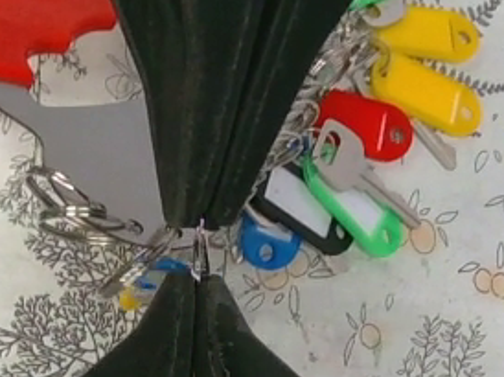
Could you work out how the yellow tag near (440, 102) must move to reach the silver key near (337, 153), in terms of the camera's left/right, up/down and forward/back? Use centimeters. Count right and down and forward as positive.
[-4.2, +2.1, -1.8]
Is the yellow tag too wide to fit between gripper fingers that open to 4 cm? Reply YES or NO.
NO.
